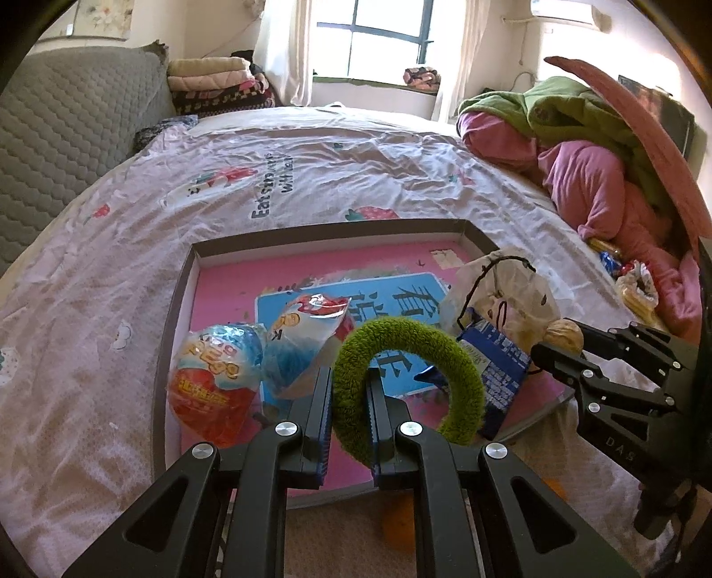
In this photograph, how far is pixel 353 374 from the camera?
0.109 meters

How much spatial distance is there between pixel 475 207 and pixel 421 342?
0.377m

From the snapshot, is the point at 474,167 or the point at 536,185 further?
the point at 536,185

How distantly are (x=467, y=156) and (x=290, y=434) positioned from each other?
0.741 m

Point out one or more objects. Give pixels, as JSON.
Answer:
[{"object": "green ring", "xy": [407, 383]}]

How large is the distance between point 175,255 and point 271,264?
11.4 cm

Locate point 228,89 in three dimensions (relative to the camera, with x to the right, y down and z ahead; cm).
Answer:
(-72.5, -126.9, 111.8)

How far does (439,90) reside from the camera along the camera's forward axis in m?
2.067

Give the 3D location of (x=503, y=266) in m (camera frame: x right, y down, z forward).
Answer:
(0.107, -0.027, 0.172)

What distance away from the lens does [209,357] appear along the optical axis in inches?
5.05

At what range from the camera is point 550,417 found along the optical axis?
16.0cm

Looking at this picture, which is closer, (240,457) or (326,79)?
(240,457)

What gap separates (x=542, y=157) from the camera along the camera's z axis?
55.4 cm

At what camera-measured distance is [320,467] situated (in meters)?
0.069

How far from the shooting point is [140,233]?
270mm

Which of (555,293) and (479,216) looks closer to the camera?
(555,293)

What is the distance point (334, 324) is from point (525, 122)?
92.0 cm

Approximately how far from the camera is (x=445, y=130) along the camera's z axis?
1.047m
